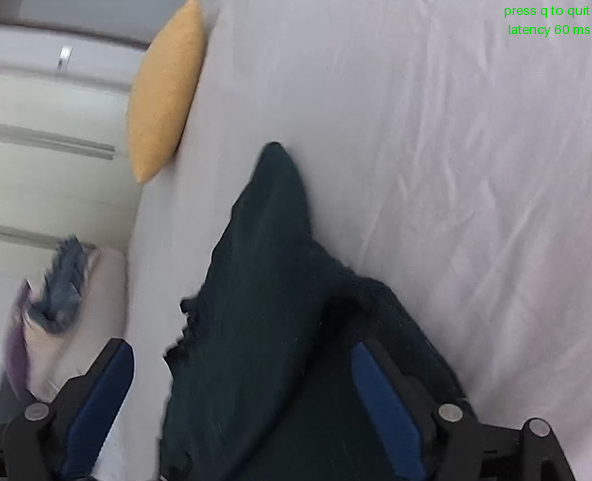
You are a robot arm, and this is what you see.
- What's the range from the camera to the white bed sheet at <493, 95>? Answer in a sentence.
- In camera coordinates, the white bed sheet at <493, 95> has a depth of 13.9 cm.
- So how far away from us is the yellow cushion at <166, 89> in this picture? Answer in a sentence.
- The estimated depth of the yellow cushion at <166, 89> from the camera is 63.8 cm.
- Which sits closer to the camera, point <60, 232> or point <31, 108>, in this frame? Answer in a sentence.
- In the comparison between point <60, 232> and point <31, 108>, the closer to the camera is point <31, 108>.
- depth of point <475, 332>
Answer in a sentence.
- Point <475, 332> has a depth from the camera of 13.4 cm.
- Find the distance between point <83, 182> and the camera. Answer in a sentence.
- The distance from the camera to point <83, 182> is 201.4 cm.
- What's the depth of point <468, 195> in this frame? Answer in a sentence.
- Seen from the camera, point <468, 195> lies at a depth of 14.9 cm.
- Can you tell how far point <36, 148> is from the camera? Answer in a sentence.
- The photo places point <36, 148> at a depth of 173.2 cm.
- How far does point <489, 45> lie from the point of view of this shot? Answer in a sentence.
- The distance from the camera to point <489, 45> is 14.0 cm.
